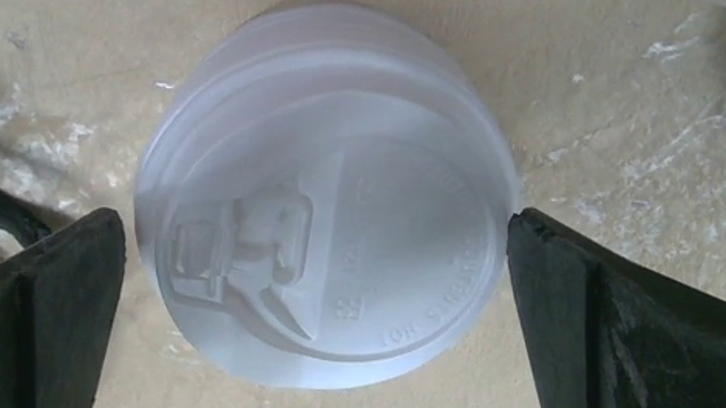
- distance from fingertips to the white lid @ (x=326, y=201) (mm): 14
